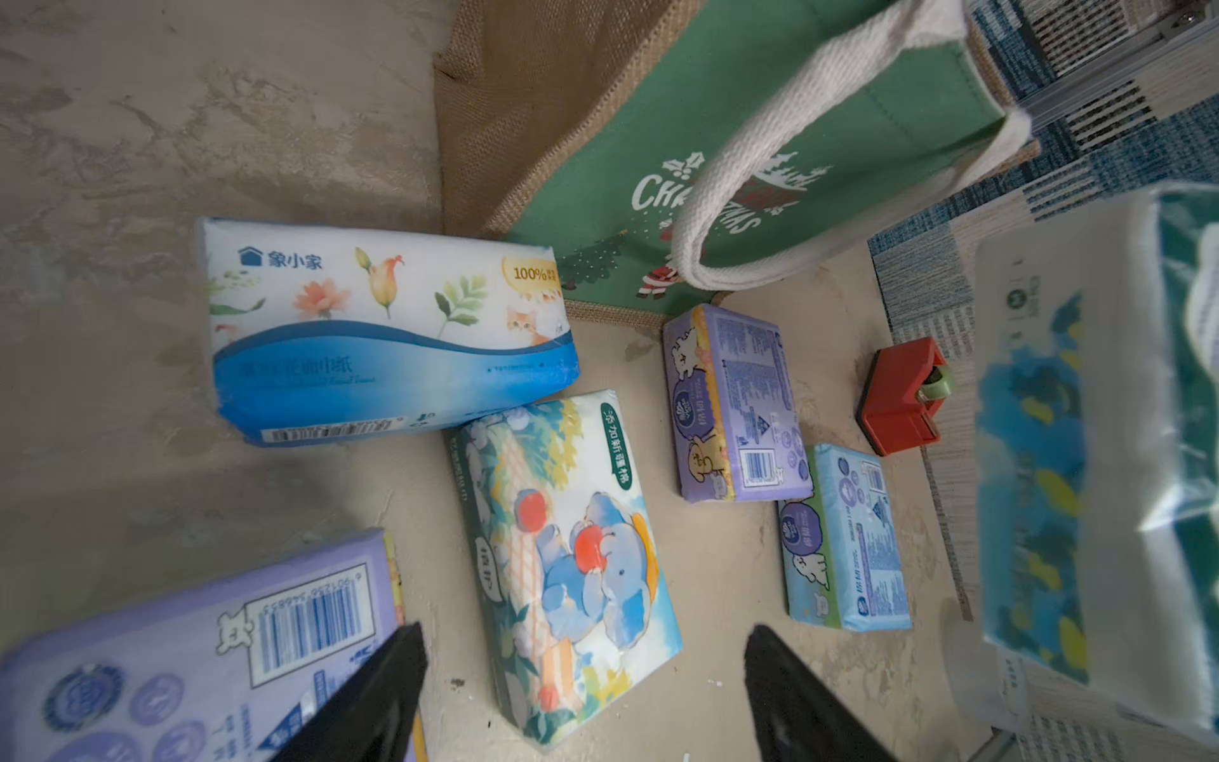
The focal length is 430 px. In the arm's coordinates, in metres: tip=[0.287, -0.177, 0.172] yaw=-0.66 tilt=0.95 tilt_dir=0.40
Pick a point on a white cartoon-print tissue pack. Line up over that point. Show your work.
White cartoon-print tissue pack: at (374, 331)
Spot straight below the gripper: (421, 561)
Error right in the picture ≈ -0.044 m
Error up in the picture ≈ 0.079 m
Picture right, in the arm's axes = (cos(yaw), sin(yaw)) = (cos(-0.66), sin(-0.66)) = (0.790, -0.613)
Picture up, in the arm's axes = (-sin(yaw), cos(yaw)) = (0.613, 0.790)
Move = error right × picture right + error up × picture up = -0.044 × (0.790, -0.613) + 0.079 × (0.613, 0.790) = (0.014, 0.089) m
Target = tip + move = (0.287, -0.177) + (0.014, 0.089) = (0.301, -0.088) m
Distance to move = √(0.014² + 0.089²) = 0.090 m
Lined up before moving (within 0.02 m)? 0.090 ≥ 0.02, so no
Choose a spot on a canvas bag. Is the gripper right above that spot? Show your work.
Canvas bag: at (670, 138)
Spot straight below the gripper: (421, 561)
Error right in the picture ≈ 0.050 m
Error up in the picture ≈ 0.161 m
Picture right, in the arm's axes = (cos(yaw), sin(yaw)) = (cos(-0.66), sin(-0.66)) = (0.790, -0.613)
Picture up, in the arm's axes = (-sin(yaw), cos(yaw)) = (0.613, 0.790)
Move = error right × picture right + error up × picture up = 0.050 × (0.790, -0.613) + 0.161 × (0.613, 0.790) = (0.138, 0.097) m
Target = tip + move = (0.287, -0.177) + (0.138, 0.097) = (0.425, -0.080) m
Distance to move = √(0.138² + 0.097²) = 0.169 m
Lined up (within 0.02 m)? 0.169 ≥ 0.02, so no
